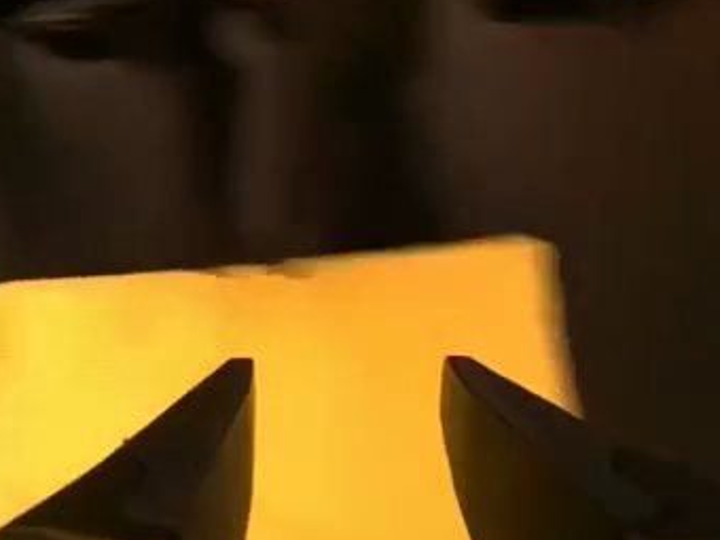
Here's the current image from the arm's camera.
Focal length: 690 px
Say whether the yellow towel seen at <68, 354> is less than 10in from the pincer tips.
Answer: Yep.
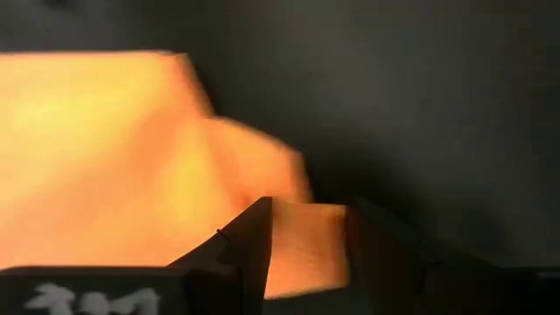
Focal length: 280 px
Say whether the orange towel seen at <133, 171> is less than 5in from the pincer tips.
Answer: Yep.
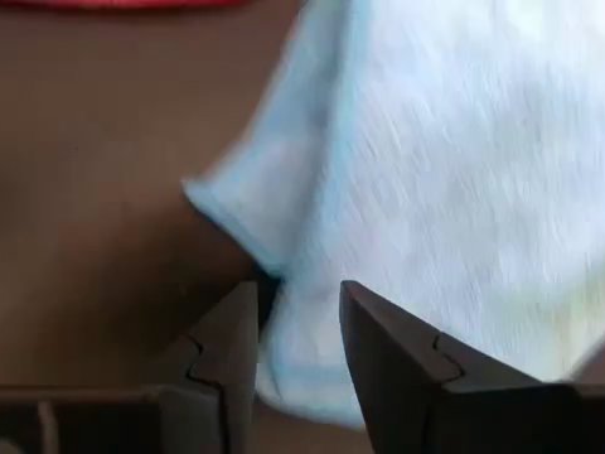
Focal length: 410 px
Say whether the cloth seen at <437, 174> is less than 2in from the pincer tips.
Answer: Nope.
